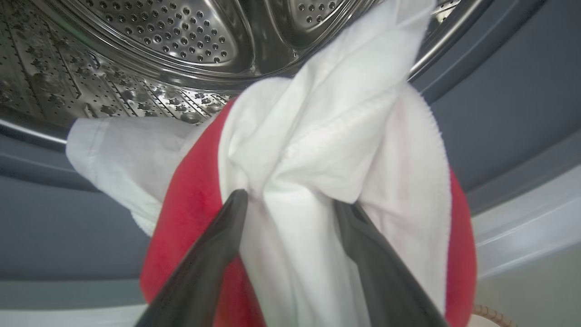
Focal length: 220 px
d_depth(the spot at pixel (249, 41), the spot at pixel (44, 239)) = 10.3 in
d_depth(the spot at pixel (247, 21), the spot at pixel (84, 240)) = 9.5 in
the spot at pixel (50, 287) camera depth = 3.5 in
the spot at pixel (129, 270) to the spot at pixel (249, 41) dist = 13.8 in
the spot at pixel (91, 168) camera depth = 4.9 in
